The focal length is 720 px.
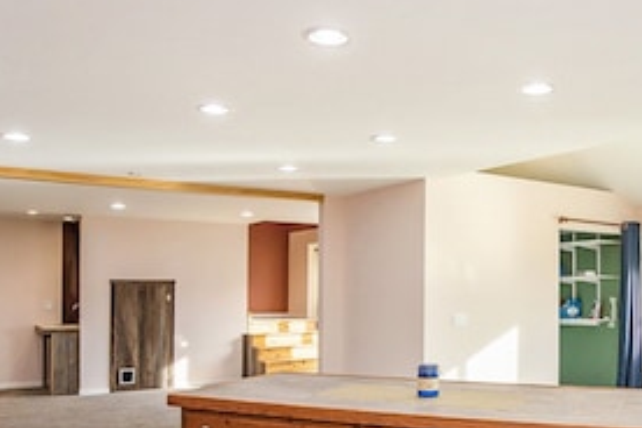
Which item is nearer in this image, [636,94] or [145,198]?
[636,94]

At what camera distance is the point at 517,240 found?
6.38 metres

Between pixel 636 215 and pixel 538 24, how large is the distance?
18.6 feet

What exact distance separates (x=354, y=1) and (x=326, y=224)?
5.21 meters

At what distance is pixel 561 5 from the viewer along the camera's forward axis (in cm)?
230

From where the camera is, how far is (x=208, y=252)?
10.3m

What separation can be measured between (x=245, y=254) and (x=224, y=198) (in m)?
2.83

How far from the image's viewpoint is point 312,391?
10.7ft

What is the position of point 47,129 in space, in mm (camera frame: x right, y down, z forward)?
(-1540, -465, 4599)

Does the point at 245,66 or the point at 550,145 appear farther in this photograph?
the point at 550,145

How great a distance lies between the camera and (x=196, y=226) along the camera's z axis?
1028cm

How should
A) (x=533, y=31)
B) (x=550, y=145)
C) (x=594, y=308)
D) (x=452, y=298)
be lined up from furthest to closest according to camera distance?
(x=594, y=308) → (x=452, y=298) → (x=550, y=145) → (x=533, y=31)

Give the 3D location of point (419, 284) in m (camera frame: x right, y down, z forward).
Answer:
(0.84, 0.60, 5.93)

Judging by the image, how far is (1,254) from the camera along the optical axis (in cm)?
1034

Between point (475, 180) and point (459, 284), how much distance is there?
36.6 inches

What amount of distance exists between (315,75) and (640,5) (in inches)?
56.3

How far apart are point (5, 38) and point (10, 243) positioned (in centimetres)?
805

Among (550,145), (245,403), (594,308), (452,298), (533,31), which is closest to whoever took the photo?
(533,31)

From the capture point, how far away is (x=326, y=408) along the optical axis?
112 inches

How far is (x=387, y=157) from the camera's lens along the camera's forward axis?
16.7 ft

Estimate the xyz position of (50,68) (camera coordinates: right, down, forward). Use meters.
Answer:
(-1.10, -0.59, 3.34)

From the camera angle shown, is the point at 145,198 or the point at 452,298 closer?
the point at 452,298

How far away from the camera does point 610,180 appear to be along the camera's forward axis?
22.7ft
